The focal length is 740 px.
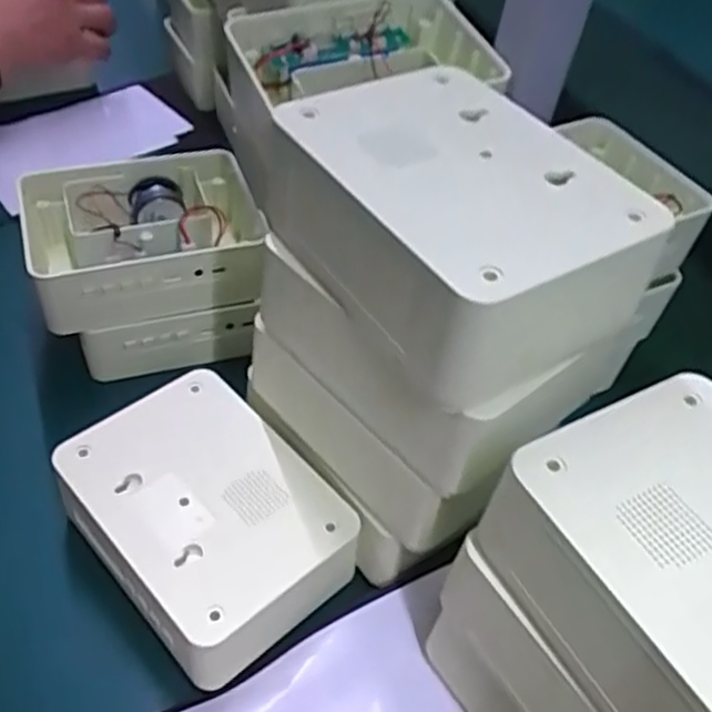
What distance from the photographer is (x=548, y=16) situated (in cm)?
48.3

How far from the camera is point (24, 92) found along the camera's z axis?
704mm

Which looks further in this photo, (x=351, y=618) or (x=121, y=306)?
(x=121, y=306)

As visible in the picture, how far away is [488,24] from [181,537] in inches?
15.26

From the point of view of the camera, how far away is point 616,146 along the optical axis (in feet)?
1.578

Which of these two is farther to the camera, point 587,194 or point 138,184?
point 138,184

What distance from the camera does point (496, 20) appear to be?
1.648 ft

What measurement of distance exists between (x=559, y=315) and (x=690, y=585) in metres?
0.098

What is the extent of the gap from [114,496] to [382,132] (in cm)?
21.6

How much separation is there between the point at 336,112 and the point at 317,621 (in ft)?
0.820

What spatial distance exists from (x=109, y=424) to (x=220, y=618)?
12.6cm

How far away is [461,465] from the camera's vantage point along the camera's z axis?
0.977 ft

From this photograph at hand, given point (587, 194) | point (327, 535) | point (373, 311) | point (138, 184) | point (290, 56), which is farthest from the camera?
point (138, 184)

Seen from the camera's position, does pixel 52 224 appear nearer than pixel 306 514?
No

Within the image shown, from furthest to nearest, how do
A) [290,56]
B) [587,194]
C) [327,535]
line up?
[290,56], [327,535], [587,194]

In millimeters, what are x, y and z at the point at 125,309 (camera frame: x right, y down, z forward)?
(-140, -28, 448)

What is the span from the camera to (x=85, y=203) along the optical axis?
483 millimetres

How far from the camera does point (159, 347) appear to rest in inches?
18.82

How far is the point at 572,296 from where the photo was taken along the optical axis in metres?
0.265

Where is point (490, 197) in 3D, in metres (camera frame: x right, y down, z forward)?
(0.053, -0.062, 0.294)

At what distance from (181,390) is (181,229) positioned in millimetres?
109

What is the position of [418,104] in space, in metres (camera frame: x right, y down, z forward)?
(0.026, -0.106, 0.316)

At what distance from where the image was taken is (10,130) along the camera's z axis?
0.661 metres
